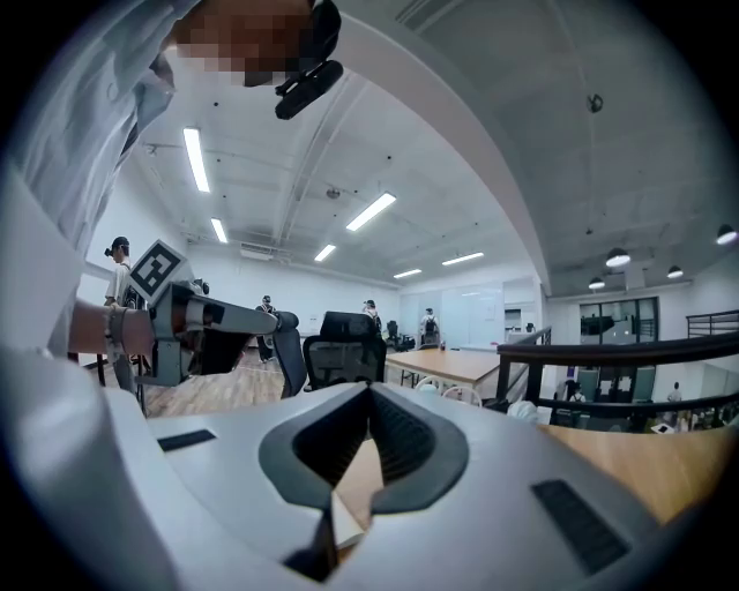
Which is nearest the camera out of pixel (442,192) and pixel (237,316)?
Pixel (237,316).
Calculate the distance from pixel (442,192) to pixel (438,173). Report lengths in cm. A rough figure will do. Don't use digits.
Fifty-one centimetres.
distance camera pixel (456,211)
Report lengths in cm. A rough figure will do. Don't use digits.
Three hundred sixty-one centimetres.
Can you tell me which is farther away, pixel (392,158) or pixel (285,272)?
Pixel (285,272).
